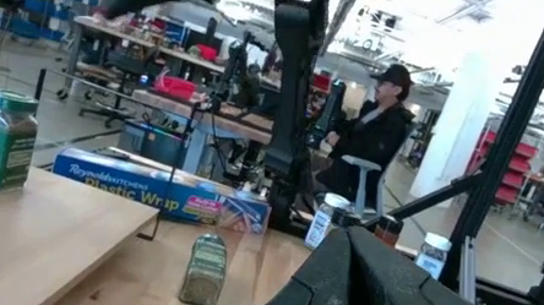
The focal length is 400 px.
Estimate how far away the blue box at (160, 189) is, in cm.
63.0
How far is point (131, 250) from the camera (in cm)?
51.1
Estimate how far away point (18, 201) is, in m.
0.435
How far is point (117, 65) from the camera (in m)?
3.661
